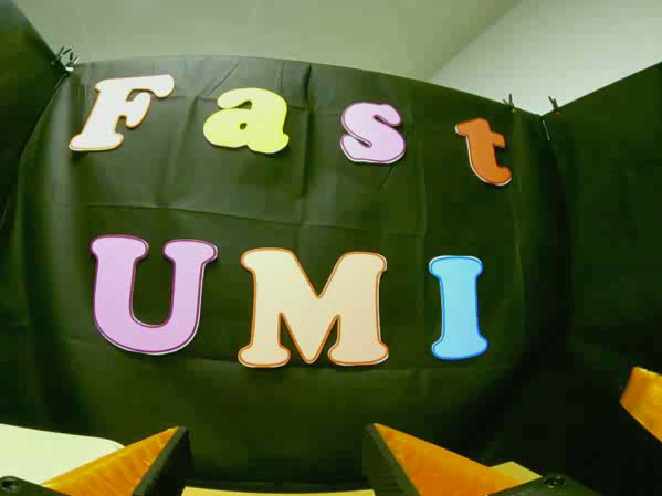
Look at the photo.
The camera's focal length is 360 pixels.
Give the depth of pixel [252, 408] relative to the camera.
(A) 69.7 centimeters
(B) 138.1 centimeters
A
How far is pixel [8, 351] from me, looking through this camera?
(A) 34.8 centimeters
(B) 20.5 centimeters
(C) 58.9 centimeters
C
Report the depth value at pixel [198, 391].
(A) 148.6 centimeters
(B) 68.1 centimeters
B
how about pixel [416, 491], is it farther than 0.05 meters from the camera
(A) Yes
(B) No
A
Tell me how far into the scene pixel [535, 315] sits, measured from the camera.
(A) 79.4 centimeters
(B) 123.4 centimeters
A
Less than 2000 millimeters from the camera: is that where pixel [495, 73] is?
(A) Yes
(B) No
A
